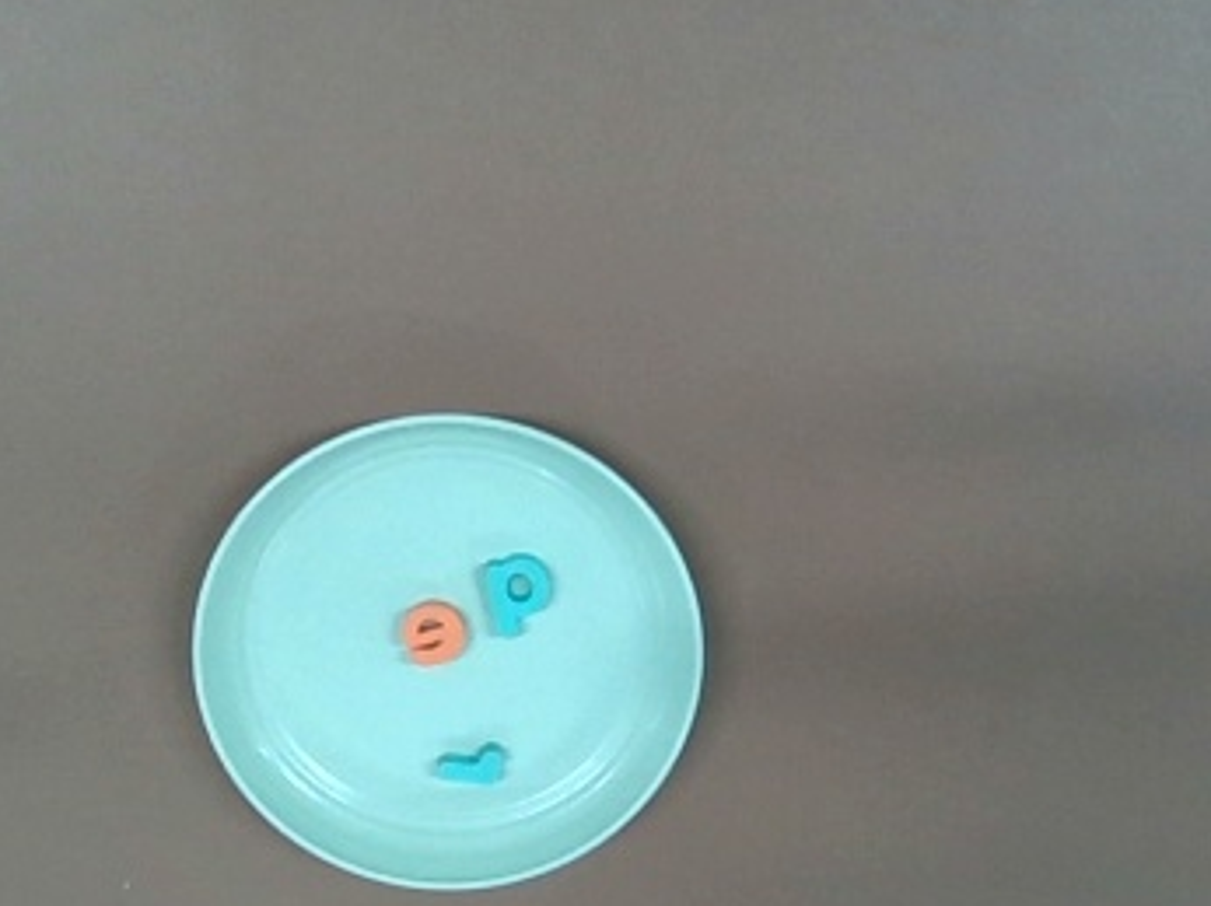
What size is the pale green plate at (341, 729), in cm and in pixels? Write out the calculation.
Physical span: about 19.9 cm
Edges: (194, 652), (705, 652)
Span in pixels = 705 - 194 = 511 px
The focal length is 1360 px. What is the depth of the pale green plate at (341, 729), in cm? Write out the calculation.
Distance = focal length * physical span / span in pixels = 1360 * 19.9 / 511 = 53.0 cm
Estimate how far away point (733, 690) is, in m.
0.563
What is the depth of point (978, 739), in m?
0.574
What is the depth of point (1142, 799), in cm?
58.5
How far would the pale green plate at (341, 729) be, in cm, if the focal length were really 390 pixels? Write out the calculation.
Distance = focal length * physical span / span in pixels = 390 * 19.9 / 511 = 15.2 cm
